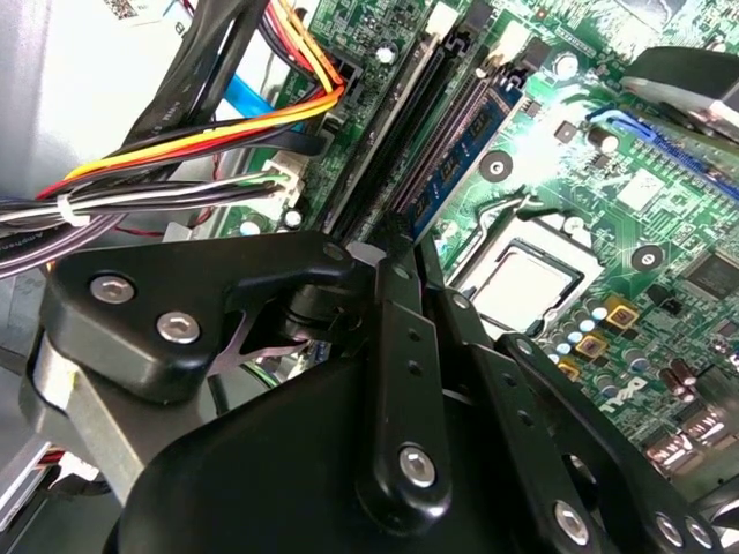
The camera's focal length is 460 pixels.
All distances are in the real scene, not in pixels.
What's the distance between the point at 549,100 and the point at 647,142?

3.9 centimeters.

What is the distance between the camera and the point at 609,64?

14.8 centimeters.

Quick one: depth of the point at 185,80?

10.6 centimeters.

